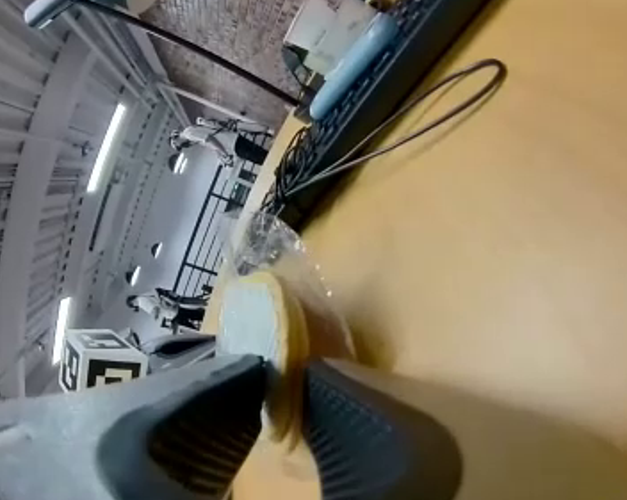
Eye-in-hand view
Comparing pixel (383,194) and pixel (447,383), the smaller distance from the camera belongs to pixel (447,383).
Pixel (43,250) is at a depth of 273 centimetres.
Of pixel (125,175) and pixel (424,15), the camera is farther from pixel (125,175).
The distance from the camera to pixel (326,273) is 18 centimetres.
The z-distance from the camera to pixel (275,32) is 181 centimetres.
